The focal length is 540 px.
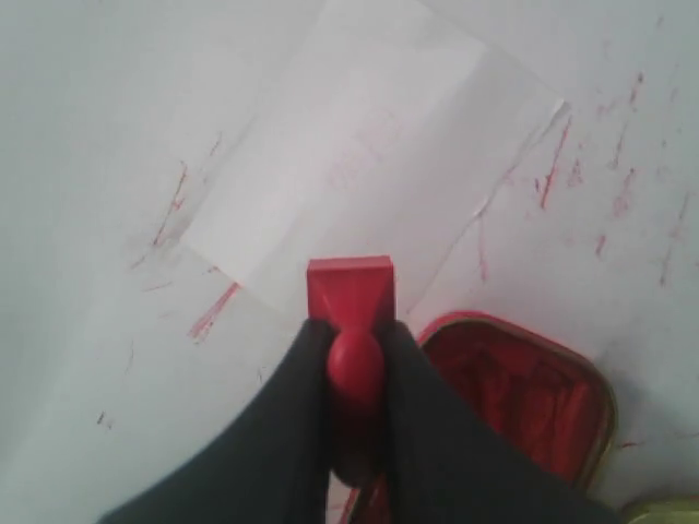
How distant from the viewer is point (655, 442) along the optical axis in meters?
0.224

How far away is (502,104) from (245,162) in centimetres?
11.6

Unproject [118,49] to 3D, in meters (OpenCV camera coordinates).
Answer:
(-0.106, -0.087, 0.251)

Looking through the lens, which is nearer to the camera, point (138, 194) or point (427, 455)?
point (427, 455)

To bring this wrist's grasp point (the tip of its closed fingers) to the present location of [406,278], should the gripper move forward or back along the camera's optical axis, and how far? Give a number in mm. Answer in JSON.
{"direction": "forward", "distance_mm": 112}

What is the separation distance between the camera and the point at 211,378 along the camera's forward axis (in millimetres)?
239

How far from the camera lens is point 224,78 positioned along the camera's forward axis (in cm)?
24.6

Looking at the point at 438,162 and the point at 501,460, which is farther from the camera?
the point at 438,162

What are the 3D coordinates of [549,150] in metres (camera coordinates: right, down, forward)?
(0.085, -0.037, 0.229)

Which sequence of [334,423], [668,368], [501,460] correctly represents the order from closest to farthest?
[501,460]
[334,423]
[668,368]

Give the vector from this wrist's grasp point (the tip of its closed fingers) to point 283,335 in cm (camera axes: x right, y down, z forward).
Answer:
(-3.0, 0.9, 11.5)

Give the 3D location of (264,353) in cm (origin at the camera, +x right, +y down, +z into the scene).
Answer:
(-3.6, 5.1, 23.5)

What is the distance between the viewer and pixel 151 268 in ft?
0.816

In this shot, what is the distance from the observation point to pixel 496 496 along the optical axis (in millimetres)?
64

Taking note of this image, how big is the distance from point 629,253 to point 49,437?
26.8 cm

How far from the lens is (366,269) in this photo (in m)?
0.113

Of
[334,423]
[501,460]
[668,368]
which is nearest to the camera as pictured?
[501,460]

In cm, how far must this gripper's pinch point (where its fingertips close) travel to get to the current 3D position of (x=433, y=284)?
11.7

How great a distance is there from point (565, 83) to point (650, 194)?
58 millimetres

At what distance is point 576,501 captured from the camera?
63 millimetres

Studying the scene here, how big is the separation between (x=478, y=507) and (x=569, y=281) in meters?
0.185

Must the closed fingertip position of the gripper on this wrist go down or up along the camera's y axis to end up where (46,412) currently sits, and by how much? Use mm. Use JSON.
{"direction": "down", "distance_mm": 46}

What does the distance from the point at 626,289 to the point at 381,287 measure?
0.158 meters

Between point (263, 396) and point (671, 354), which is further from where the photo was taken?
point (671, 354)

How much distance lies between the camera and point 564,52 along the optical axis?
22.9 cm

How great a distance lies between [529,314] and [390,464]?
14.4cm

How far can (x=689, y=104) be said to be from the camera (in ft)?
0.737
